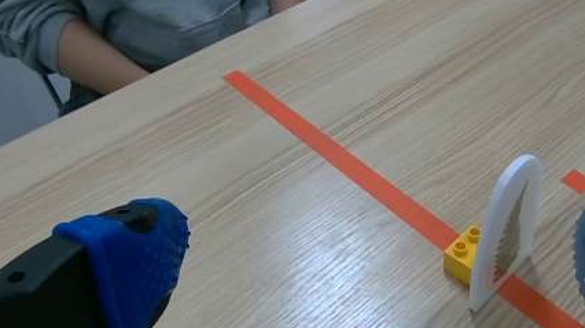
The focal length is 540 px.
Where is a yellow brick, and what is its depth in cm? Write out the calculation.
Pixel: (462, 255)
Endpoints: (454, 277), (464, 232)
Size in the image = √((464 - 454)² + (277 - 232)²) = 46 px
Physical size ≈ 3.0 cm
Depth = focal length × physical size / size in the image = 540 × 3.0 / 46 = 35.2 cm
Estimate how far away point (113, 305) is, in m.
0.091
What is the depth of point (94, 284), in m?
0.088
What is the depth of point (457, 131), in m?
0.445
